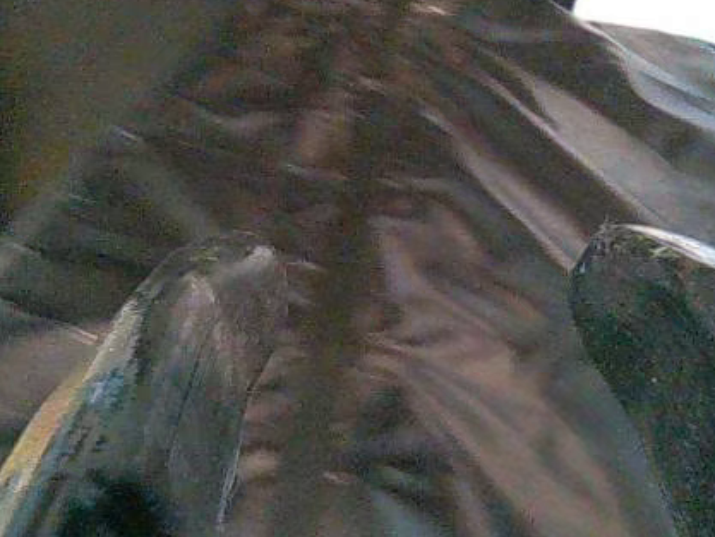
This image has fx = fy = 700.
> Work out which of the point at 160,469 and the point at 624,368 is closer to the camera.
point at 160,469
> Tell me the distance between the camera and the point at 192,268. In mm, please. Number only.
81
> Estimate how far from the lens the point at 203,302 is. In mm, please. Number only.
76
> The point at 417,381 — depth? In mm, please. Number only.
208
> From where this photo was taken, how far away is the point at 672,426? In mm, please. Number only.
77
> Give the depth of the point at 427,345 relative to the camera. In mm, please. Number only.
220
